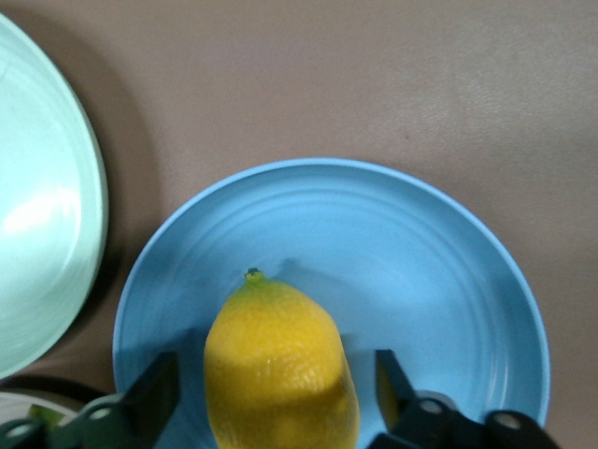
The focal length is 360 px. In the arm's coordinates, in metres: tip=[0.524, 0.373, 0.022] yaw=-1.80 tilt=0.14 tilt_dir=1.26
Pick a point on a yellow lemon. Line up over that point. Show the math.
Yellow lemon: at (281, 369)
Going straight down, the gripper lands at: (277, 357)
Gap right in the picture ~ 0.007 m
Gap up in the picture ~ 0.011 m (measured in the arm's xy plane; from this camera angle, the point appears below the landing spot)
Picture right, in the arm's axes = (cos(yaw), sin(yaw)) = (cos(-1.80), sin(-1.80)) = (-0.227, -0.974)
Picture up, in the arm's axes = (-sin(yaw), cos(yaw)) = (0.974, -0.227)
Move = gap right * picture right + gap up * picture up = 0.007 * (-0.227, -0.974) + 0.011 * (0.974, -0.227) = (0.009, -0.009) m
New position = tip + move = (0.524, 0.373) + (0.009, -0.009) = (0.533, 0.364) m
Distance to move = sqrt(0.009**2 + (-0.009)**2) = 0.013 m
Lined up before the move (within 0.02 m)? 0.013 < 0.02, so yes
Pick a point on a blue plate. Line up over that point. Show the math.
Blue plate: at (440, 271)
Going straight down, the gripper lands at: (277, 357)
Gap right in the picture ~ 0.072 m
Gap up in the picture ~ 0.039 m
Picture right, in the arm's axes = (cos(yaw), sin(yaw)) = (cos(-1.80), sin(-1.80)) = (-0.227, -0.974)
Picture up, in the arm's axes = (-sin(yaw), cos(yaw)) = (0.974, -0.227)
Move = gap right * picture right + gap up * picture up = 0.072 * (-0.227, -0.974) + 0.039 * (0.974, -0.227) = (0.022, -0.079) m
New position = tip + move = (0.524, 0.373) + (0.022, -0.079) = (0.546, 0.294) m
Distance to move = sqrt(0.022**2 + (-0.079)**2) = 0.082 m
Lined up before the move (within 0.02 m)? 0.082 >= 0.02, so no
